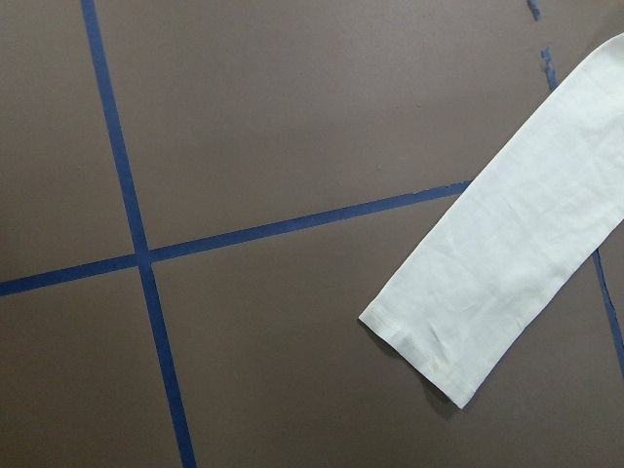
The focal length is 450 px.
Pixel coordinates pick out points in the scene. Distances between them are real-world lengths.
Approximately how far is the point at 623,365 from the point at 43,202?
1.723 feet

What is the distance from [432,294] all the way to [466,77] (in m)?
0.203

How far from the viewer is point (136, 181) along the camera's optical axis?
1.161 ft

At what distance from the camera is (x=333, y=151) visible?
0.388m

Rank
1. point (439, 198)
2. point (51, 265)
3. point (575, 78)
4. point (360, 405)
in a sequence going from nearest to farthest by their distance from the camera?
point (51, 265)
point (360, 405)
point (439, 198)
point (575, 78)

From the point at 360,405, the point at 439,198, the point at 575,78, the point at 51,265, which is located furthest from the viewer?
the point at 575,78

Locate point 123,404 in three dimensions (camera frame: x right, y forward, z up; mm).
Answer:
(-142, 339, -126)

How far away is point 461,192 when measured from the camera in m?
0.409

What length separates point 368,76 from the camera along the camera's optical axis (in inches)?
15.72

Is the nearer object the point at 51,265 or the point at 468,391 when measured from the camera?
the point at 51,265

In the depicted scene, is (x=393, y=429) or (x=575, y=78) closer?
(x=393, y=429)

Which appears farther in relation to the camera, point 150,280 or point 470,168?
point 470,168

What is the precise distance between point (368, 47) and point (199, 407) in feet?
1.092

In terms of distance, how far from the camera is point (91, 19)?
356mm

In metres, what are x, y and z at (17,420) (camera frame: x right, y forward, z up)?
(-0.213, 0.325, -0.133)

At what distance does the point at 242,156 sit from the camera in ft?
1.220

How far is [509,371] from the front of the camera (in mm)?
403

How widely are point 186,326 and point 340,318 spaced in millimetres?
124

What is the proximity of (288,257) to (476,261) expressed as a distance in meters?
0.169

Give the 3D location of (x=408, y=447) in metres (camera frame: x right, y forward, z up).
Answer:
(0.080, 0.380, -0.176)

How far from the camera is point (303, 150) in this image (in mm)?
383

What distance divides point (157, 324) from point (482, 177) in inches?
12.06

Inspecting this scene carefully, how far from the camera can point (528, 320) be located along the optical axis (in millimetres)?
409
